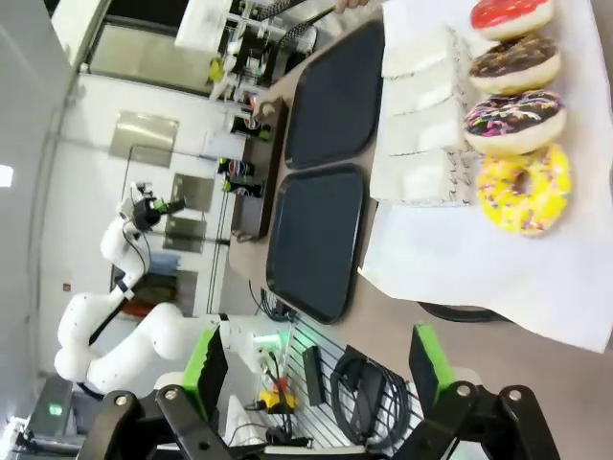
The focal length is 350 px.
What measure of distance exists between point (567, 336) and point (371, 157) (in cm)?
38.2

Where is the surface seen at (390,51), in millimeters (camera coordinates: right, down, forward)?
(116, -259, 428)

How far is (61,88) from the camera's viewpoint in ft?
9.896

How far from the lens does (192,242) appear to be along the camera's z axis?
424.5 cm

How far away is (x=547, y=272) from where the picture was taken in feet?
0.802

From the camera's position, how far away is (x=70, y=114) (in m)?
3.344

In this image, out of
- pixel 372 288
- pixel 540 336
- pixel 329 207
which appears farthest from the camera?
pixel 329 207

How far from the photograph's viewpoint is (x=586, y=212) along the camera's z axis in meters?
0.209

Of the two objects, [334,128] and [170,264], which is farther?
[170,264]

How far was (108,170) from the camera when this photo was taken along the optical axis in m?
3.667

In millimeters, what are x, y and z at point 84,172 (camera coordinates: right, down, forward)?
(-2678, -768, 3536)

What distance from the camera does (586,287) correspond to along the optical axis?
0.198m

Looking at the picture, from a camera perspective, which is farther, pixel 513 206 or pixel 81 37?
pixel 81 37

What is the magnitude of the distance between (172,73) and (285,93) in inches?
148.16

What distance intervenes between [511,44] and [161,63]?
4516 mm

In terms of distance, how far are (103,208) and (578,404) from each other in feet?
14.538

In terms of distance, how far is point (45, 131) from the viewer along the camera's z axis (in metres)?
2.938

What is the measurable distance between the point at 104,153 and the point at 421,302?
14.056ft

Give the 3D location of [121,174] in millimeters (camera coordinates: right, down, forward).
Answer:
(-2250, -749, 3743)

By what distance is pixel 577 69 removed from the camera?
0.208 meters

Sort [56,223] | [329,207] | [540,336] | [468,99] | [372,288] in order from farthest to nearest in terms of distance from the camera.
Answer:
[56,223] > [329,207] > [372,288] > [468,99] > [540,336]

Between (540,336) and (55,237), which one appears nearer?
(540,336)

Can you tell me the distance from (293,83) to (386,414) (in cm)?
80.0
